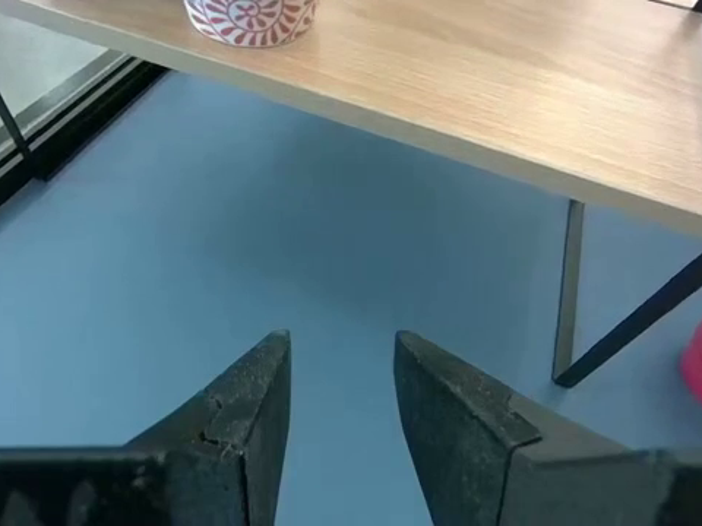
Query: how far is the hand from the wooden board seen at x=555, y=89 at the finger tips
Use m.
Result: I estimate 0.191 m.
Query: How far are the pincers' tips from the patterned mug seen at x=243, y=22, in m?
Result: 0.171 m in a straight line.
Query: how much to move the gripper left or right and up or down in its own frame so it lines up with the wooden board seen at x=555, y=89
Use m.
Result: Aligning the claw with the wooden board seen at x=555, y=89 in the gripper's own frame takes 0.111 m right and 0.059 m up.
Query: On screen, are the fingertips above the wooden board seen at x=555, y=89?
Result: No.
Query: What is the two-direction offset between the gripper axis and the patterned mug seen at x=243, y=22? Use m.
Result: It's 0.037 m left and 0.087 m up in the gripper's frame.
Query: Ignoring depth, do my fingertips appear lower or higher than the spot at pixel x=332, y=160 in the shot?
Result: The fingertips are lower in the shot.
